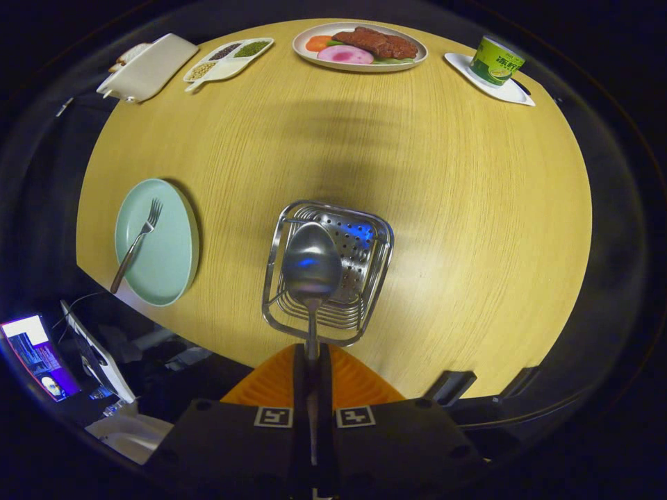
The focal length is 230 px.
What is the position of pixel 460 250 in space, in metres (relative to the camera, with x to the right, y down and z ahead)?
(0.141, -0.001, 0.226)

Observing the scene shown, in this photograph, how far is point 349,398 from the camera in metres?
0.073

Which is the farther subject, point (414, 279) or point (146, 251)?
point (146, 251)

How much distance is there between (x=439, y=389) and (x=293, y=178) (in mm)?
365

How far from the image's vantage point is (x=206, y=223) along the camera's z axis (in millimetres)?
259

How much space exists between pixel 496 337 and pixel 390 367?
0.511ft

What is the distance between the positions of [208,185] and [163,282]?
18.6cm

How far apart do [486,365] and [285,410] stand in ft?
1.051

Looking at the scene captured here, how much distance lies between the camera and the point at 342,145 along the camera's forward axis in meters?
0.232

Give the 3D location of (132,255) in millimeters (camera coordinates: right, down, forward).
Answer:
(-327, 5, 265)

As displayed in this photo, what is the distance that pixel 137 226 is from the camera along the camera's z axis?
10.60 inches

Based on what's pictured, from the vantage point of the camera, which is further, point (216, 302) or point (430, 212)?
point (216, 302)

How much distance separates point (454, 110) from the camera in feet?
0.680

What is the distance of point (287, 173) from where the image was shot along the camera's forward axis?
242 millimetres

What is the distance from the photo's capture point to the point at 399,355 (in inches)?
9.55

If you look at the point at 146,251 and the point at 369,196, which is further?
the point at 146,251

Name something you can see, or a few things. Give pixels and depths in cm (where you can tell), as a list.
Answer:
- metal spoon [312,263]
- white rectangular dish [149,67]
- pale green plate [167,267]: 27.3 cm
- wire cutlery holder [376,239]
- white saucer [486,87]
- lit screen [35,354]

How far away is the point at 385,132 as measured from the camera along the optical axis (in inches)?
8.86
